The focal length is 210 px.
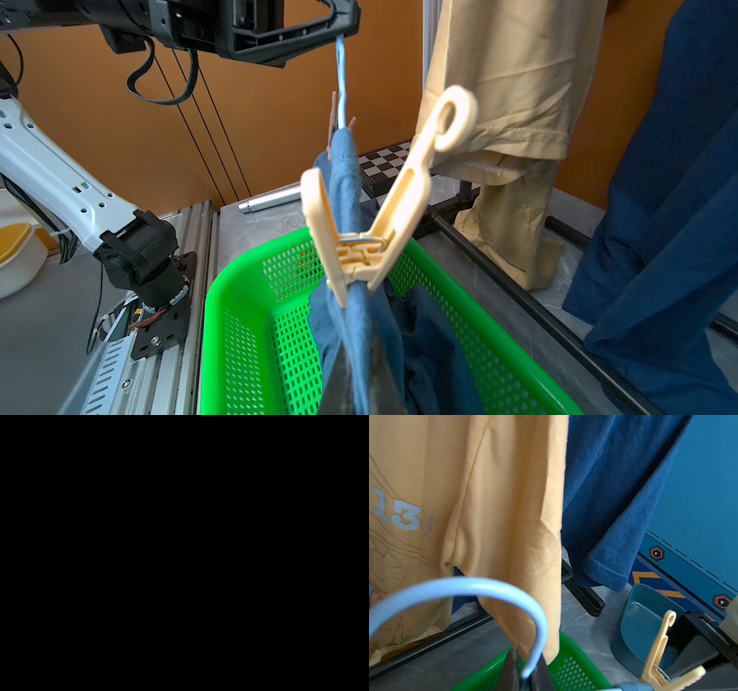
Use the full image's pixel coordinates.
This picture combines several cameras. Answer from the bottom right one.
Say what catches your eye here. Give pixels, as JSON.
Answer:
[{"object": "pale blue hanger", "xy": [443, 584]}]

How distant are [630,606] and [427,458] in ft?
2.111

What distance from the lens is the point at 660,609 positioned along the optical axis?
66.4cm

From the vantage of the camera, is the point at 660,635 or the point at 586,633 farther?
the point at 586,633

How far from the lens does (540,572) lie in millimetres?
137

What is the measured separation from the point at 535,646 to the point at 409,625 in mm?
262

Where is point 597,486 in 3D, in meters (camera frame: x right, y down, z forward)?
(0.054, -0.080, 0.273)

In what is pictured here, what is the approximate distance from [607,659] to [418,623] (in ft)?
1.366

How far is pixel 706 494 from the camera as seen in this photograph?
2.007 ft

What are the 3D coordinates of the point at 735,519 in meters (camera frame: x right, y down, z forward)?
(0.448, -0.081, 0.590)

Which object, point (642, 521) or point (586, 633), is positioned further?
point (586, 633)

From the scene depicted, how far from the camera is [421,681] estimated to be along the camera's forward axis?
345 millimetres

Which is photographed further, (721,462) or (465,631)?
(721,462)

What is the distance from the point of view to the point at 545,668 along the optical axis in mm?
83

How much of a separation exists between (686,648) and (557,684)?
267 millimetres

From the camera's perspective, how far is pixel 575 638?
524mm

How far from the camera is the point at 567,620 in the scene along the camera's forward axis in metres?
0.551

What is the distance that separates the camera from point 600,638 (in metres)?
0.551
